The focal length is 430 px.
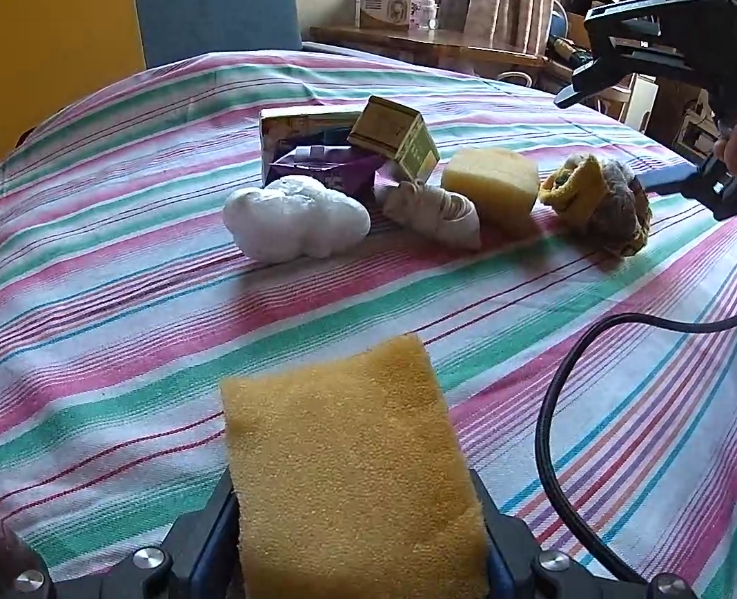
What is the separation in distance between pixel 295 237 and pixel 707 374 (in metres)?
0.221

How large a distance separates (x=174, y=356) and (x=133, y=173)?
0.712ft

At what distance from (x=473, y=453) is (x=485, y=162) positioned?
180mm

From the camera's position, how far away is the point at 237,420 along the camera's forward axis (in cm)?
9.8

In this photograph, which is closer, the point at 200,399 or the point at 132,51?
the point at 200,399

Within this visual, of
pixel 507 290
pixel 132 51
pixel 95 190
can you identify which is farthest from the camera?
pixel 132 51

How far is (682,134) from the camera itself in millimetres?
1887

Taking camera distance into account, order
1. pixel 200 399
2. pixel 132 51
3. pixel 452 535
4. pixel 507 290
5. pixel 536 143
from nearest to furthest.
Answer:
pixel 452 535
pixel 200 399
pixel 507 290
pixel 536 143
pixel 132 51

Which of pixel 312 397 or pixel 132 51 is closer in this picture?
pixel 312 397

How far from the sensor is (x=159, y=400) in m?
0.136

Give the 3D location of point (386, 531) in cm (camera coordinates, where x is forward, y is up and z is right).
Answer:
(7.7, -4.7, 0.4)

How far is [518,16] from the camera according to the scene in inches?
52.80

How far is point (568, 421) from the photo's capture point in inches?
5.56

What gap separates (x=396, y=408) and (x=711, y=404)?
0.170m

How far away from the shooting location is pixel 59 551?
0.085m

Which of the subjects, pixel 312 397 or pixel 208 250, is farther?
pixel 208 250

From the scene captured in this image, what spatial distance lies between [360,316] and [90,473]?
0.400 feet

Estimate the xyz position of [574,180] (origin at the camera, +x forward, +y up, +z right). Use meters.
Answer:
(0.231, 0.076, 0.124)

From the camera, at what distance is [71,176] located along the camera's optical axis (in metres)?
0.295

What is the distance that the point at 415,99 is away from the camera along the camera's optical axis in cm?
47.5

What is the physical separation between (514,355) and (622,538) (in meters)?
0.085

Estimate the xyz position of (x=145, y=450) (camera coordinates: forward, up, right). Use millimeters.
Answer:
(118, -47, -73)

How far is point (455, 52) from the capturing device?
0.889 m
